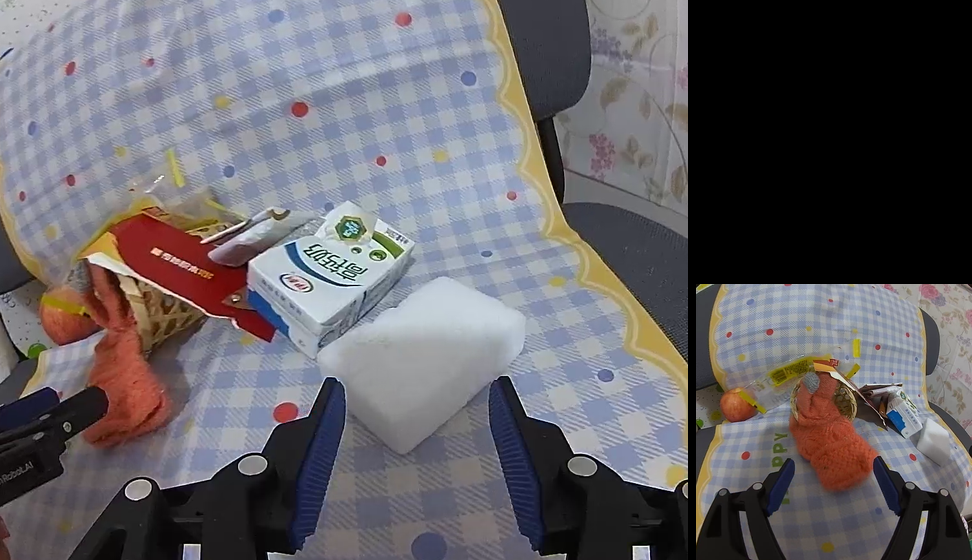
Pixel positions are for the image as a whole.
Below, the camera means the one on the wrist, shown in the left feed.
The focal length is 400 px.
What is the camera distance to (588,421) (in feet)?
0.538

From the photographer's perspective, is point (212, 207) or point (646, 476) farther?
point (212, 207)

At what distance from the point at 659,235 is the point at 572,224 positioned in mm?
83

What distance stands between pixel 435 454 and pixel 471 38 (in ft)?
1.142

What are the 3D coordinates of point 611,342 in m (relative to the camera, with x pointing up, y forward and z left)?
(-0.038, 0.197, -0.159)

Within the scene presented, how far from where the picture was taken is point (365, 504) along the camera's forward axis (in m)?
0.163

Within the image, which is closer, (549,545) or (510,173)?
(549,545)

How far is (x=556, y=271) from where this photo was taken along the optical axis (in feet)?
0.878

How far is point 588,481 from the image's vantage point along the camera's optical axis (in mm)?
61

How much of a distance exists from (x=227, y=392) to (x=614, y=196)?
0.535 metres

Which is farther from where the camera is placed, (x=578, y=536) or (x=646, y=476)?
(x=646, y=476)

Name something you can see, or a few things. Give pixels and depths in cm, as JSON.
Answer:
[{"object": "crushed milk carton", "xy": [332, 277], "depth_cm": 25.5}, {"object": "torn red paper packet", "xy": [178, 264], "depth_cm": 27.7}, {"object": "white foam block", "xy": [430, 360], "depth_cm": 19.9}]

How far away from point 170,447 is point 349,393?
0.119 m

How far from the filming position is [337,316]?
236mm

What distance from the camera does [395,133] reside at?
0.349 meters

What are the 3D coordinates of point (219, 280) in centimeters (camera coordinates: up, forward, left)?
(0.0, 28.2, 9.2)

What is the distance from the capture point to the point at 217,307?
0.865 ft

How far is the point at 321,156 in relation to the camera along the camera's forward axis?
1.187 feet
